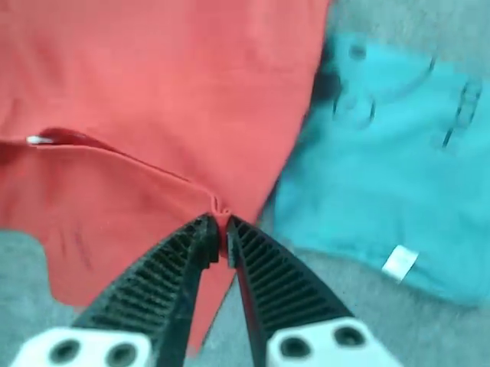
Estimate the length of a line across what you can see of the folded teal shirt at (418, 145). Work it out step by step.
Physical size ≈ 13.9 cm
Edge pixels: (375, 267), (448, 61)
Size in the image = √((448 − 375)² + (267 − 61)²) = 219 px
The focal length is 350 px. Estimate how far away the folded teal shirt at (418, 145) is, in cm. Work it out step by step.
Distance from the camera = focal length × physical size / size in the image = 350 × 13.9 / 219 = 22.2 cm
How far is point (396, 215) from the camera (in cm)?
21.7
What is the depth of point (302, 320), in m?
0.084
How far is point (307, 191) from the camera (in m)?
0.214
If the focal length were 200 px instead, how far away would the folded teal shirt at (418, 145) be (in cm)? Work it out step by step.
Distance from the camera = focal length × physical size / size in the image = 200 × 13.9 / 219 = 12.7 cm
